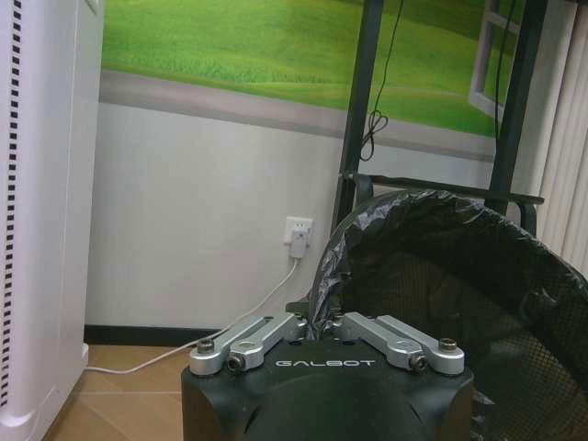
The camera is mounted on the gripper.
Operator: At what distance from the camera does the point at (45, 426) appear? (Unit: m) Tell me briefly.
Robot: Close to 0.631 metres.
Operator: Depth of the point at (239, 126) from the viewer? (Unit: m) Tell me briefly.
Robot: I'd estimate 1.050 metres.
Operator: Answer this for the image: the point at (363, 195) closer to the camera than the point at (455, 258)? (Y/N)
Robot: N
